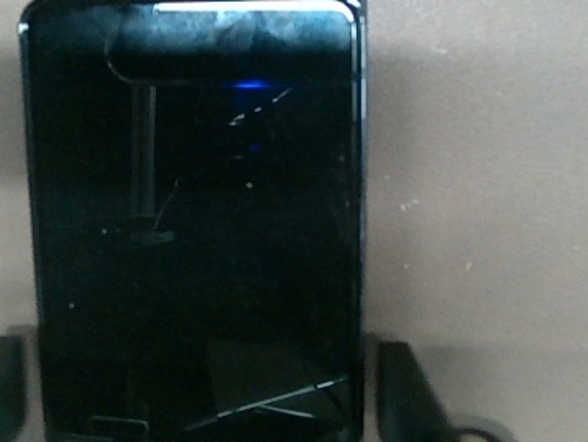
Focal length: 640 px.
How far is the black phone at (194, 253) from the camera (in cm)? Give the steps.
Actual size ≈ 7.1 cm
Edge pixels: (33, 253), (362, 253)
Size in the image = 362 - 33 = 329 px
Depth = focal length × actual size / size in the image = 640 × 7.1 / 329 = 13.8 cm
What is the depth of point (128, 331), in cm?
13.8
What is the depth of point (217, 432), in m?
0.140
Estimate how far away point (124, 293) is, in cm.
13.7
